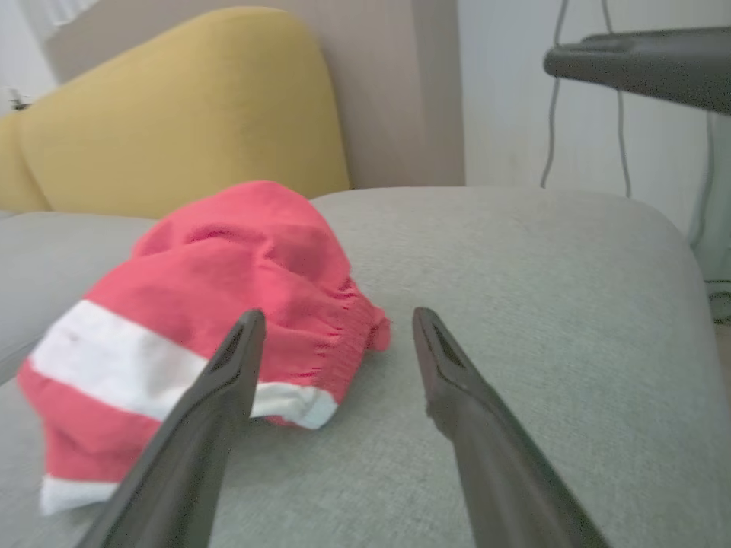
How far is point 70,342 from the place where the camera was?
0.515 feet

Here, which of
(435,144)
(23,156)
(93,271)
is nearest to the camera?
(93,271)

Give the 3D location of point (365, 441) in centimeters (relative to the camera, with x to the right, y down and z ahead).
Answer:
(0.0, 8.3, 18.1)

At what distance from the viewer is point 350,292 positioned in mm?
194

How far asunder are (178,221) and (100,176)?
99.0 centimetres

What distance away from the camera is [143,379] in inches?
5.66

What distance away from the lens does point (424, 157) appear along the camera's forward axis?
0.829 meters

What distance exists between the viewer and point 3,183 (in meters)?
1.397

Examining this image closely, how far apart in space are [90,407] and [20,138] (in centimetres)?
155.4

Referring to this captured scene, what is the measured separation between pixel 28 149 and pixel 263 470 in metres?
1.551

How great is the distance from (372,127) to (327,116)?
4.57 inches

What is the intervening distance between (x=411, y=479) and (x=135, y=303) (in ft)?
0.479

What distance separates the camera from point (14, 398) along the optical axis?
0.838ft

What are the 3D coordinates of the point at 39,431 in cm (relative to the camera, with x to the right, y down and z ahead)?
(-20.9, 10.1, 21.4)

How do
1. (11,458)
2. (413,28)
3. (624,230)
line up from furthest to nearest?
(413,28) → (624,230) → (11,458)

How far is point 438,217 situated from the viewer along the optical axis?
16.04 inches

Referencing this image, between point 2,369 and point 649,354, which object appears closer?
point 649,354

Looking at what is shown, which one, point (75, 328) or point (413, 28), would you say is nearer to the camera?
point (75, 328)

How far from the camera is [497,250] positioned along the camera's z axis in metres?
0.328

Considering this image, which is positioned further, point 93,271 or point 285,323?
point 93,271

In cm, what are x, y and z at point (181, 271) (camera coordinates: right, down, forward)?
(-8.3, -0.1, 16.3)

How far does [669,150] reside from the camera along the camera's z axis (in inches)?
32.16

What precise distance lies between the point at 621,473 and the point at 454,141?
0.887 meters
